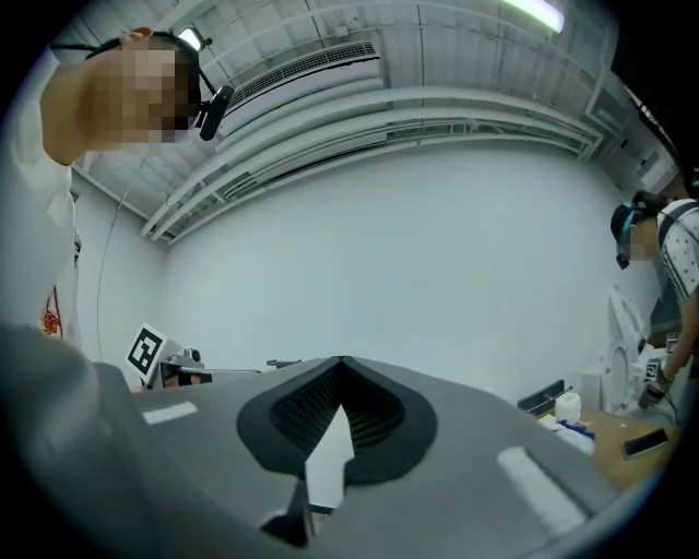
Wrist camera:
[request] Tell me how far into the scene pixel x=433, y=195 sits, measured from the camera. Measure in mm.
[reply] 931 millimetres.
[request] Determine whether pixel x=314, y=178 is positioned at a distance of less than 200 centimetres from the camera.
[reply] Yes.
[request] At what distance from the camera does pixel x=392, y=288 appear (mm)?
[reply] 814 millimetres.
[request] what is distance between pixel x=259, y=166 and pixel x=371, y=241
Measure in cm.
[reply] 118.0 centimetres.
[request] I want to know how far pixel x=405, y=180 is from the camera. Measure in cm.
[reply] 102.2 centimetres.
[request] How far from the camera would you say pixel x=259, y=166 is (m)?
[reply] 1.149 metres.
